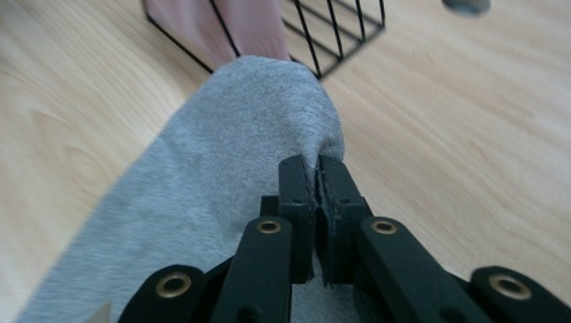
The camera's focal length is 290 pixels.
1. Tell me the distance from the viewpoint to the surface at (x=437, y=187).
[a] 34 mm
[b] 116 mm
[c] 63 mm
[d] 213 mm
d
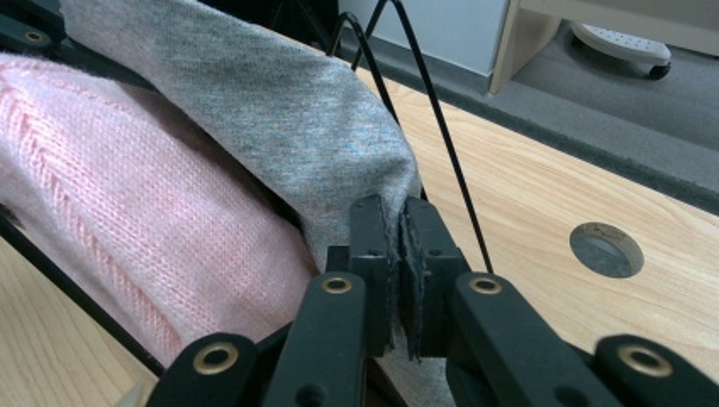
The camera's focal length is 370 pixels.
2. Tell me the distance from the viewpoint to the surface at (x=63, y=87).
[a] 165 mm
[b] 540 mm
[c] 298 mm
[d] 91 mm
d
